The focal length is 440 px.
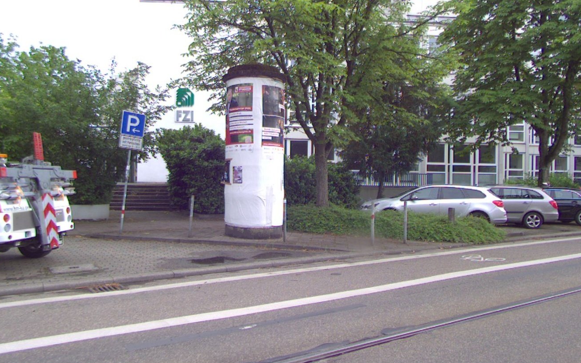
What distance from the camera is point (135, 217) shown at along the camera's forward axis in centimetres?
1415

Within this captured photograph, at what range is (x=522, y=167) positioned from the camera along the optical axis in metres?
39.5

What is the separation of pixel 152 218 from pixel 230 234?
14.6 ft

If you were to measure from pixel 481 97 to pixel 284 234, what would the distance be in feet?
37.5

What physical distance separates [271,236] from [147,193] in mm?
9633

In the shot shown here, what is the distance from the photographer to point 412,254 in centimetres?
951

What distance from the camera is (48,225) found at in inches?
278

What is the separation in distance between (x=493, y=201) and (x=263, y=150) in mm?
8340

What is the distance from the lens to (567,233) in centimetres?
1433

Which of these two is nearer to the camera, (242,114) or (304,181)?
(242,114)

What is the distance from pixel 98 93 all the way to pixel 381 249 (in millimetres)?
9038

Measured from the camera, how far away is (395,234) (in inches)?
476

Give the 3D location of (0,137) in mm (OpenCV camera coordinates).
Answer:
(-8019, -1157, 11332)

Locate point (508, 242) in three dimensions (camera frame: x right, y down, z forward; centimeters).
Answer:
(555, 151, 1182)

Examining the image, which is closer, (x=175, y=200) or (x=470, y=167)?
(x=175, y=200)

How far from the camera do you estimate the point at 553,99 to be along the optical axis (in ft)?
72.9

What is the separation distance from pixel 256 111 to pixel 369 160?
982 centimetres

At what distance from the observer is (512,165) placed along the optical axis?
1550 inches

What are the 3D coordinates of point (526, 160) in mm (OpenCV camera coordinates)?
(21094, -1779, 41540)

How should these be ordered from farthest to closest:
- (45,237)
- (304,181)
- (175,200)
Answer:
1. (304,181)
2. (175,200)
3. (45,237)

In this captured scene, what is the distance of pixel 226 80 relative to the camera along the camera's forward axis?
1096 cm

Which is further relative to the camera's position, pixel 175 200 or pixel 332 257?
pixel 175 200

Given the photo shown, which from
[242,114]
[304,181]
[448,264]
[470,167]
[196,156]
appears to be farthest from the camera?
[470,167]
